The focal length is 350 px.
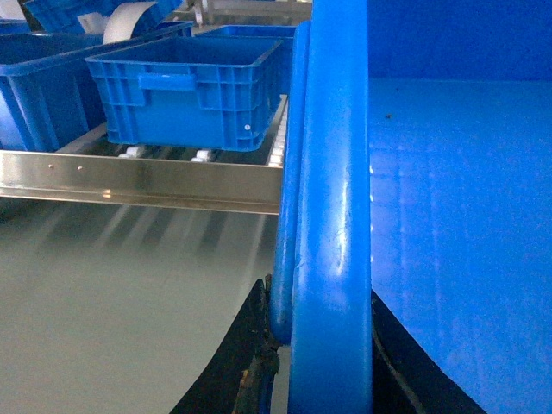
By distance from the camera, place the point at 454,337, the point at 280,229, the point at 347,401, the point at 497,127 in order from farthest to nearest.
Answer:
the point at 497,127, the point at 454,337, the point at 280,229, the point at 347,401

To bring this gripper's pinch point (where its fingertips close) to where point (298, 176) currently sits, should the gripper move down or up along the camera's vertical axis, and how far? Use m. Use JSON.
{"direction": "up", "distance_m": 0.032}

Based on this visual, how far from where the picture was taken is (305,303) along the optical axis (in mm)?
69

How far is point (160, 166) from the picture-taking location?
635 millimetres

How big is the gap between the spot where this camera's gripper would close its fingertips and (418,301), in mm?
146

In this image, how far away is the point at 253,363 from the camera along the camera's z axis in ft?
0.25

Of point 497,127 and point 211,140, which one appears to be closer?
point 497,127

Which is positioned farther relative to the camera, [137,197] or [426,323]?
[137,197]

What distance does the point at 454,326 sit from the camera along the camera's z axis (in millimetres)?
212

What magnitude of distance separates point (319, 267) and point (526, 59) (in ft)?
0.92

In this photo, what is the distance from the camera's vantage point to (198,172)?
24.86 inches

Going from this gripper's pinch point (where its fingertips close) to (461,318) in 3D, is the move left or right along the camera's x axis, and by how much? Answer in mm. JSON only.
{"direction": "right", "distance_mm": 101}

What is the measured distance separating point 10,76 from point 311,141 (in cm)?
68.5

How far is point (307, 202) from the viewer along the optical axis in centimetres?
7.8

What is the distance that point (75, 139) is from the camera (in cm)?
68.7

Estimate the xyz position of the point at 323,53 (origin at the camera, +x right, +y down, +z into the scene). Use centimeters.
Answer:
(1.0, -4.3, 9.2)

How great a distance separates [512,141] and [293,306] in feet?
0.87

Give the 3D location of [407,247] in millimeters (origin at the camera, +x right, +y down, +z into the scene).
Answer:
(84, 22, 236)

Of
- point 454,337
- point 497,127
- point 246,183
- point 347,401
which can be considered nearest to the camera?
point 347,401

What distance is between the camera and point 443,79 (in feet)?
0.91

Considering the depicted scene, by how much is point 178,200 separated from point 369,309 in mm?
657

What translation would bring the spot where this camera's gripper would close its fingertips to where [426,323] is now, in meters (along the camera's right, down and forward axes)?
(0.078, 0.045, 0.112)

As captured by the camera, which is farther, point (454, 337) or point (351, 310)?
point (454, 337)

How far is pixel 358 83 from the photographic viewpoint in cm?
8.9

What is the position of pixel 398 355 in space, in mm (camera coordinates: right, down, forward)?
(23, 28, 69)

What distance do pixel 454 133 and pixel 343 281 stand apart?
0.783ft

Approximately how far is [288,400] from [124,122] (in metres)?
0.74
